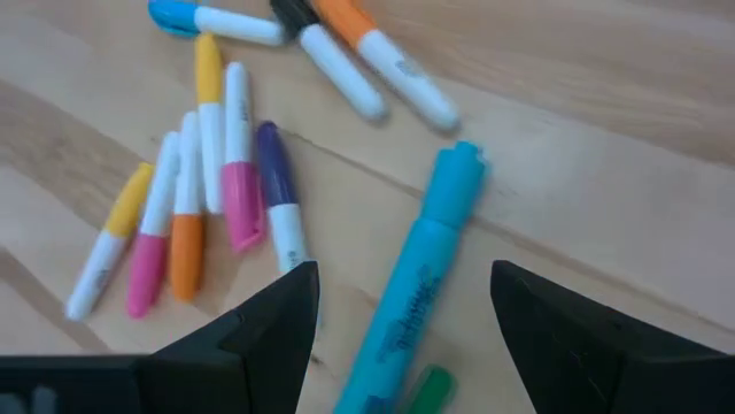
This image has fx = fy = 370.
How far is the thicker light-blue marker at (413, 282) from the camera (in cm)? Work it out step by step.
Real size ≈ 1.7 cm
Edge pixels: (392, 274), (439, 292)
Size in the image = √((439 - 392)² + (292 - 274)²) = 50 px
Distance from the camera = focal length × real size / size in the image = 370 × 1.7 / 50 = 12.6 cm
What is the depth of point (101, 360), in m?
0.036
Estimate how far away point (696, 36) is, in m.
0.117
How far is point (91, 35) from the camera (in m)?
0.226
